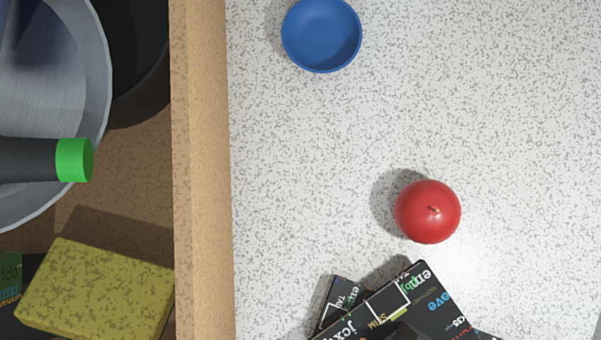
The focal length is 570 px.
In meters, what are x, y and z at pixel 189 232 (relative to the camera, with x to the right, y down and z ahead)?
(-0.065, 0.037, 0.335)

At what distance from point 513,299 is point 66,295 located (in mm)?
404

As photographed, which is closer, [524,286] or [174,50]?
[174,50]

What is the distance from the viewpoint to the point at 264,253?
55.2 centimetres

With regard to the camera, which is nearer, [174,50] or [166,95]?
[174,50]

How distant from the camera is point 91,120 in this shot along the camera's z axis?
1.461 ft

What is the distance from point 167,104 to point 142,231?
12.6 centimetres

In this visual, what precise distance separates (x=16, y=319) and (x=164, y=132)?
21.0 centimetres

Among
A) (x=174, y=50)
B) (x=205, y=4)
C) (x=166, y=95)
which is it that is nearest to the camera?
(x=174, y=50)

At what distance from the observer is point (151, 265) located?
468mm

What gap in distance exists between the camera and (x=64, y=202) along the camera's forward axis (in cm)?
55.2

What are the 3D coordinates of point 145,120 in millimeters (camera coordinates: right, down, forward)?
(-153, -49, 561)

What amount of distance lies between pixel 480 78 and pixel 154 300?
1.233ft

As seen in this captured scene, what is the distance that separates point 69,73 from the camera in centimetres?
46.0

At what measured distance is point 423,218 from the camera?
50.2cm

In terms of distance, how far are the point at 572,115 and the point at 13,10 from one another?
0.519 meters

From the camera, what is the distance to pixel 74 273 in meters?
0.459

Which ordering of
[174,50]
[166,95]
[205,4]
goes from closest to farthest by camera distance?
1. [174,50]
2. [205,4]
3. [166,95]

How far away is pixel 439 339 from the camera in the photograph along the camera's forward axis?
1.664 feet

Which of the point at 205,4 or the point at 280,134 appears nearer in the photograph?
the point at 205,4

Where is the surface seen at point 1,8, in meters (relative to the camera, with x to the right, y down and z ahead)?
(-0.203, -0.109, 0.386)

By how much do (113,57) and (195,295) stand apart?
0.317 metres

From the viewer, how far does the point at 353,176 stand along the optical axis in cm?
56.0
